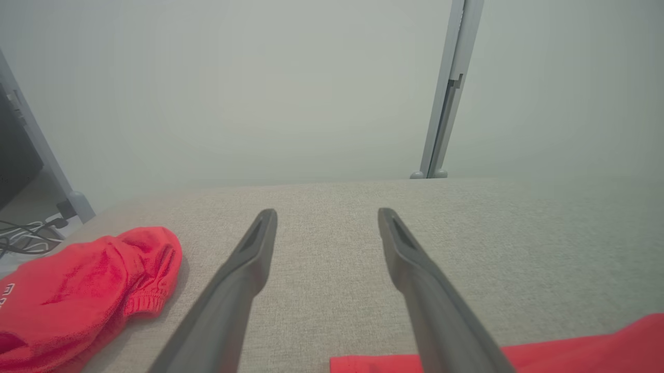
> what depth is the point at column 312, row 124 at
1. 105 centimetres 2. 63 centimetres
2
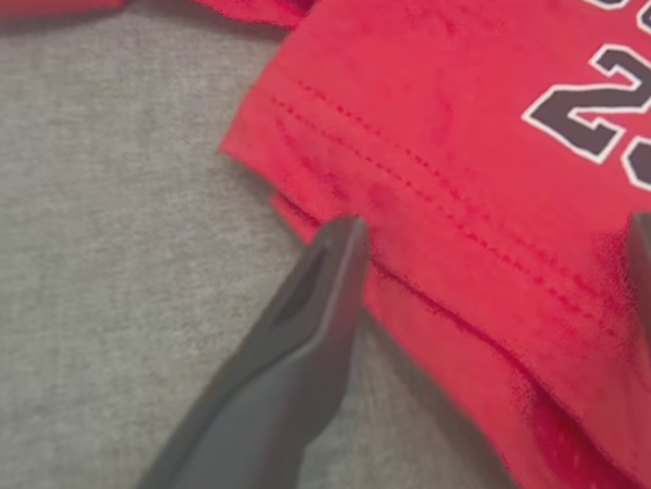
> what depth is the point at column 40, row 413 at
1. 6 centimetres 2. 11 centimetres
2
